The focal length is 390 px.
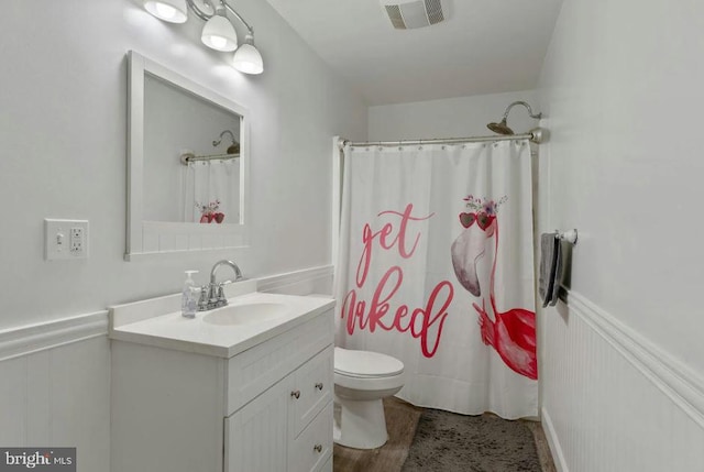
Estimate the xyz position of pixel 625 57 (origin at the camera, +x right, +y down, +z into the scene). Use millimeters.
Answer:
(760, -496, 1080)

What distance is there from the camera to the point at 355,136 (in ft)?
10.8

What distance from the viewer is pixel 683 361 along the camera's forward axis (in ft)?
2.48

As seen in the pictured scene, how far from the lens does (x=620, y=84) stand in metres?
1.10

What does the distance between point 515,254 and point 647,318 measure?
5.24 feet

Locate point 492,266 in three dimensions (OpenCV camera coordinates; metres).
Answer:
(0.90, 0.20, 2.49)

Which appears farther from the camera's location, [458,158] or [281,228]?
[458,158]

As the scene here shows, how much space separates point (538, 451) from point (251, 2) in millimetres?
2741

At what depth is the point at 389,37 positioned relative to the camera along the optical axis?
2.30 m

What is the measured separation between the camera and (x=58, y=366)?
1.09m

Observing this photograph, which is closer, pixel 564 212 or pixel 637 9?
pixel 637 9

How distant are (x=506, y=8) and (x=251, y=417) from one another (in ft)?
7.17

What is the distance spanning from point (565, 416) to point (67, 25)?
2.33 m

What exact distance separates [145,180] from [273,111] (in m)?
0.93

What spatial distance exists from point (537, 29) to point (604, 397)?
1947 mm

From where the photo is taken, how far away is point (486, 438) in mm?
2209

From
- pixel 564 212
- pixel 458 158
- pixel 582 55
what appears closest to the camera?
pixel 582 55

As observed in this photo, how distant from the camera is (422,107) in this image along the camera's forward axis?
343 centimetres

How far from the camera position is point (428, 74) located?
283cm

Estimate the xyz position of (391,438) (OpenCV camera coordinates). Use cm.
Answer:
(22, 115, 220)

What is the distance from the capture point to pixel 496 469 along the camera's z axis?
76.0 inches

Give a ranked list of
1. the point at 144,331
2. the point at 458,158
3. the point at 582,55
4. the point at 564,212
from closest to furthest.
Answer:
the point at 144,331 < the point at 582,55 < the point at 564,212 < the point at 458,158

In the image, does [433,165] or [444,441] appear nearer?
[444,441]
